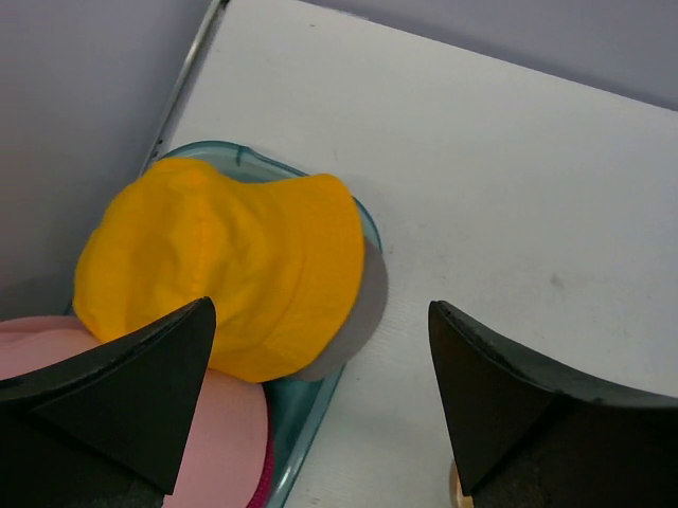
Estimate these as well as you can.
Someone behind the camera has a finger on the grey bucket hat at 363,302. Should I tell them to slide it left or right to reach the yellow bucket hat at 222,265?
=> left
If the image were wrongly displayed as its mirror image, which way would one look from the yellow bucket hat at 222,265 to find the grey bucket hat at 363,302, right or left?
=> left
